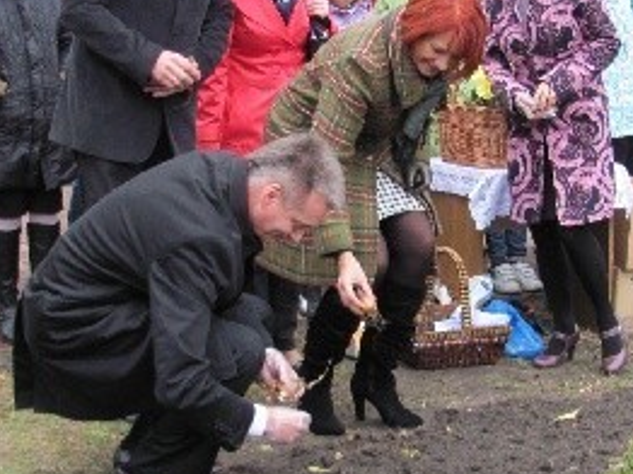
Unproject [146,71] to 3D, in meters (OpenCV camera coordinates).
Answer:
(-0.61, -0.59, 5.96)

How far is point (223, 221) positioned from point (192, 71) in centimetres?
127

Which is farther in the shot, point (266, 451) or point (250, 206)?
point (266, 451)

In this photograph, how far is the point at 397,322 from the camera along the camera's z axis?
5.96 meters

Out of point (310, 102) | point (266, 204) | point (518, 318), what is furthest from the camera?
point (518, 318)

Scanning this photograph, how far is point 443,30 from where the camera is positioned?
5478 mm

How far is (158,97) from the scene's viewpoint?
6151 millimetres

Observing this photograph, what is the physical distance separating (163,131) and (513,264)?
2.68m

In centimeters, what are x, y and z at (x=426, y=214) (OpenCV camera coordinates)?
(40, -8, 600)

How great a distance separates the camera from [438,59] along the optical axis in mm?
5541

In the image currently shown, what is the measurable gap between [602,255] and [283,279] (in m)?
1.48

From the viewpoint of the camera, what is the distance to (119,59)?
5974mm

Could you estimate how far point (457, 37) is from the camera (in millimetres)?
5484

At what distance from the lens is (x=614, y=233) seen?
7637 millimetres

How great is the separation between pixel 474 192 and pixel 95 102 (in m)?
1.97

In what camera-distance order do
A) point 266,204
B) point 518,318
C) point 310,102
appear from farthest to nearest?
point 518,318 > point 310,102 > point 266,204

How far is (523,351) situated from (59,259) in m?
2.68

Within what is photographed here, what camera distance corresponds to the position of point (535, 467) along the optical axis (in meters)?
5.60

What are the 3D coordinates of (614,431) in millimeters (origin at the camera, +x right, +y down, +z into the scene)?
(1081, 705, 6005)

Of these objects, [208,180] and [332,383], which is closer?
[208,180]

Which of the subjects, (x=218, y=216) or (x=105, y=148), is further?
(x=105, y=148)

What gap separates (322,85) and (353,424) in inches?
51.5

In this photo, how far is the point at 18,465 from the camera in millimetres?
5715
